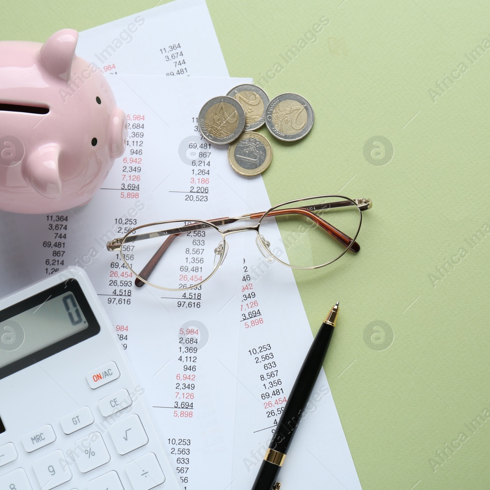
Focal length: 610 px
1. Say how much deeper the silver and gold coin at column 289, row 117 sits than the piggy bank coin slot at column 11, row 107.
around 8.2 cm
2. Determine whether the pink piggy bank at column 26, row 125 or the gold eyeglass frame at column 226, row 232 is closer to the camera.
the pink piggy bank
3. Which one is more in the foreground, the surface at column 388, row 373 or the surface at column 85, row 100?
the surface at column 85, row 100
4. I want to know how far the eyeglasses at column 273, row 230 is from the camera.
around 33.7 cm
5. Taking depth into account, what's the distance between the eyeglasses at column 273, row 230 and the piggy bank coin slot at column 11, row 107?
around 14.4 cm
6. How far away does the surface at column 243, row 7 sit from the point where this was shot?
around 35.0 cm
7. Find the real distance, not the image one, between the silver and gold coin at column 289, row 117 and the pink piggy bank at column 26, row 125.
around 14.2 cm
